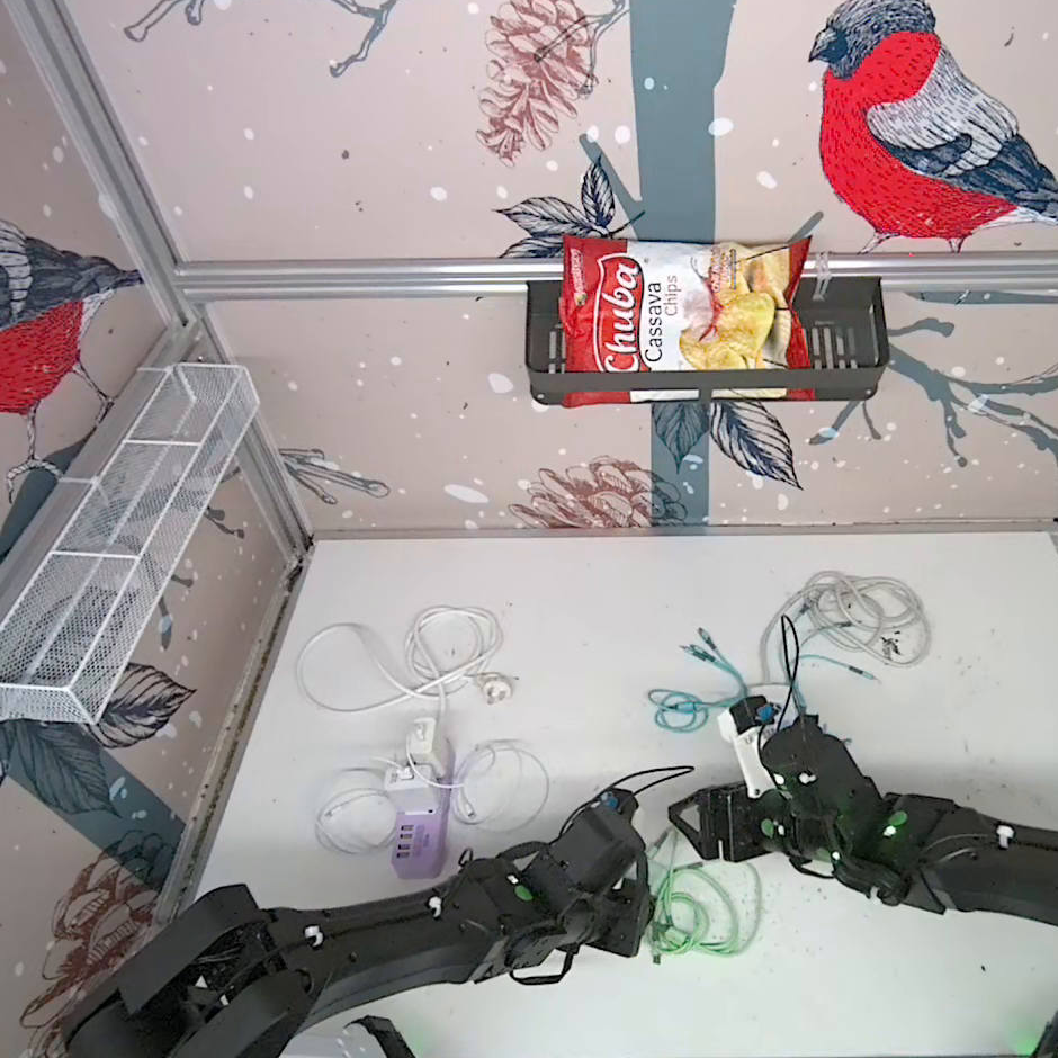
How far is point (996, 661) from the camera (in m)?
1.11
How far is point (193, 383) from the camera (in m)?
0.95
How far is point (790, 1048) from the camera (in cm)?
81.2
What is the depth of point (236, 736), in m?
1.07
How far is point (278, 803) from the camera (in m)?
0.96
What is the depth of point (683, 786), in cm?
78.5
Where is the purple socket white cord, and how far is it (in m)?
(453, 649), 1.103 m
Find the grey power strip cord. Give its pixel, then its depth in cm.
(881, 618), 113.2 cm
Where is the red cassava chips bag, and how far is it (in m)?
(627, 304), 0.908 m
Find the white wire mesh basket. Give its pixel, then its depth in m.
(65, 633), 0.727 m
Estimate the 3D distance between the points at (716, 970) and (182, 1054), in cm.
53.7
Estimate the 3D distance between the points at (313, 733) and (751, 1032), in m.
0.63
